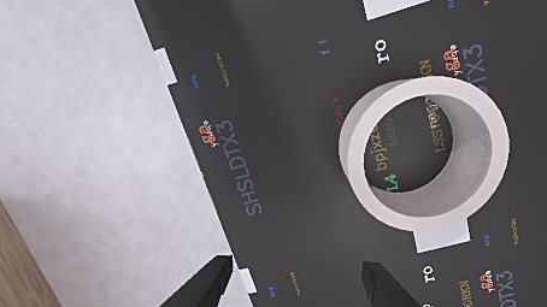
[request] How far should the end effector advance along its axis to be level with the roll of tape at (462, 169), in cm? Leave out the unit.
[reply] 5.1
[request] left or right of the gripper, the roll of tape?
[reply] right
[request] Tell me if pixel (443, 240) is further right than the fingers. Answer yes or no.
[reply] Yes
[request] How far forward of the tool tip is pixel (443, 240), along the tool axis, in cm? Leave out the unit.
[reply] 7.4
